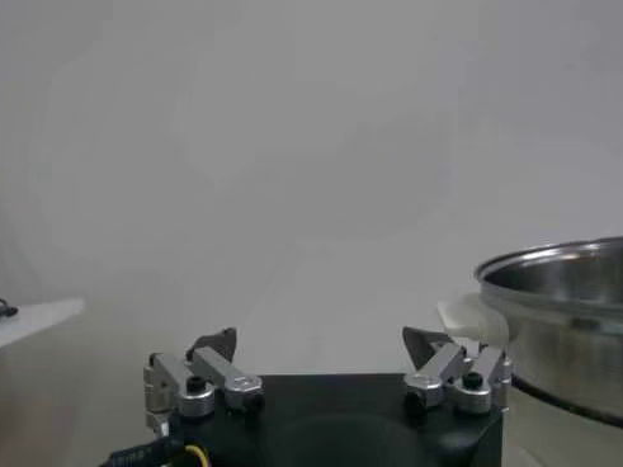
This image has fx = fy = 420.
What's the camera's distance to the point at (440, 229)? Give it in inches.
roughly 26.9 in
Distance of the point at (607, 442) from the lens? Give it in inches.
roughly 9.9 in
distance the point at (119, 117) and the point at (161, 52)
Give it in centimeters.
roughly 12.7 cm
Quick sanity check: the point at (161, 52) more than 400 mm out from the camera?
yes
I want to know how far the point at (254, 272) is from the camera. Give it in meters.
roughly 0.696 m
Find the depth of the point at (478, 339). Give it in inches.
roughly 12.6 in
